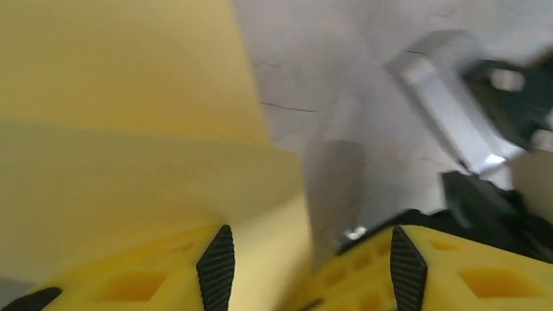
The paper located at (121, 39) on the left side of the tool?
yes
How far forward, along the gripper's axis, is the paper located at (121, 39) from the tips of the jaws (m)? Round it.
0.02 m forward.
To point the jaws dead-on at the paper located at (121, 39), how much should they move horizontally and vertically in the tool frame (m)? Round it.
0.04 m left; 0.05 m up.
